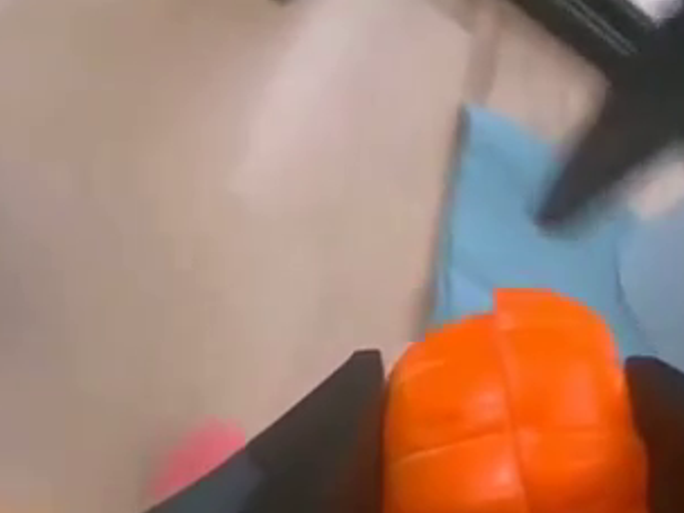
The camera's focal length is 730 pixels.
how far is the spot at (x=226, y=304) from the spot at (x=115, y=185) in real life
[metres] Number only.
0.057
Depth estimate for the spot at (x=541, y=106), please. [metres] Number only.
0.434
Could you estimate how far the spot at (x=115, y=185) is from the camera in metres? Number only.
0.269
